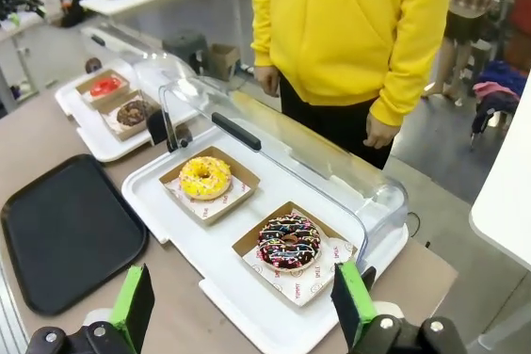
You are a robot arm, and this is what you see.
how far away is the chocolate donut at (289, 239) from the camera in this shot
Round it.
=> It's 50 cm away.
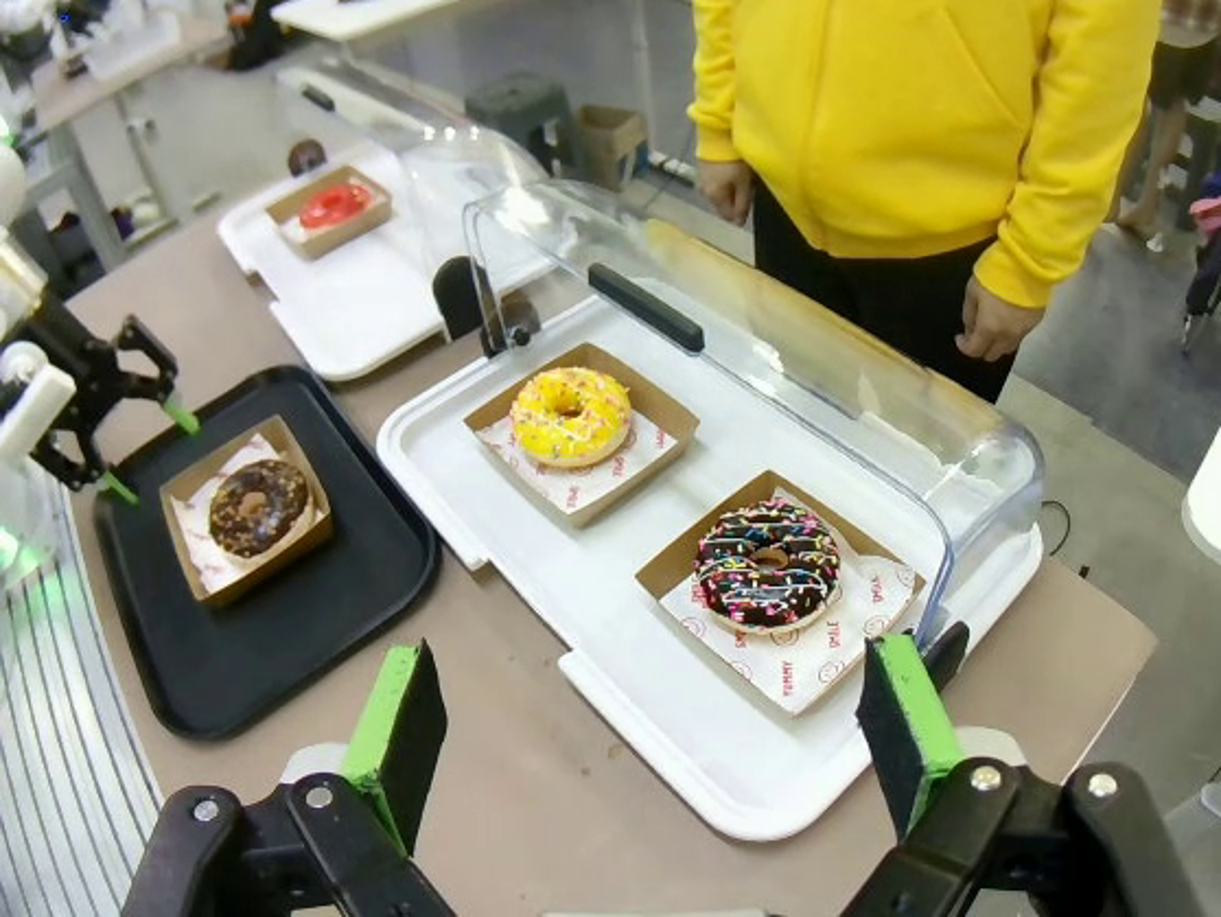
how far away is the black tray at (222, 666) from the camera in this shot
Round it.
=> It's 49 cm away.
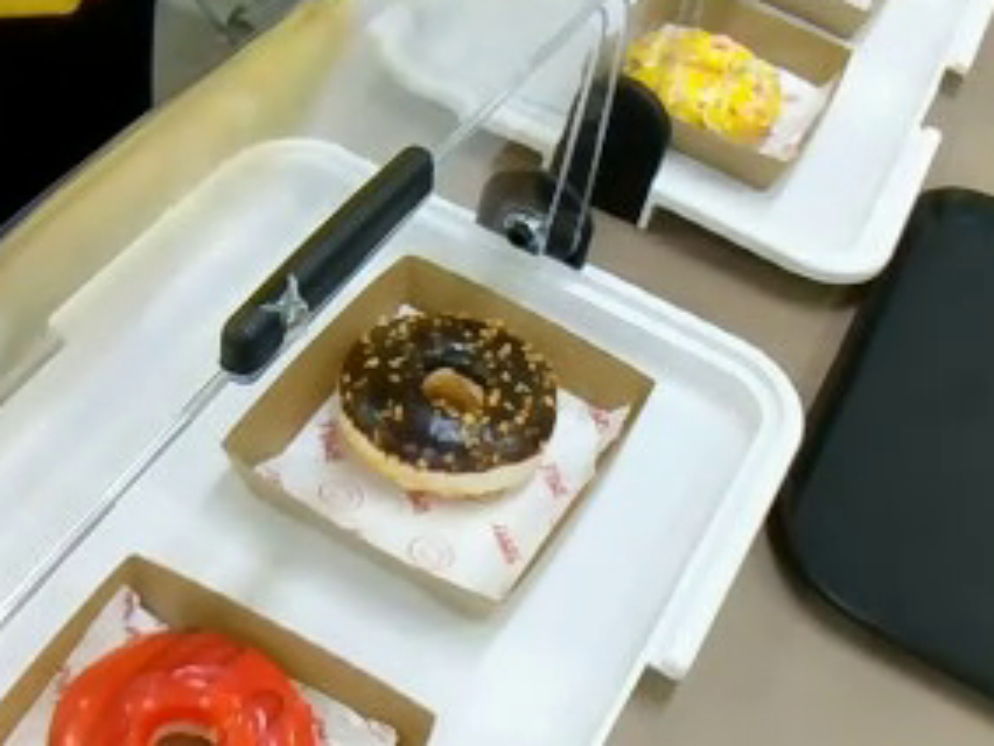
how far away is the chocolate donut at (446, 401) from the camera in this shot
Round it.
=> It's 52 cm away.
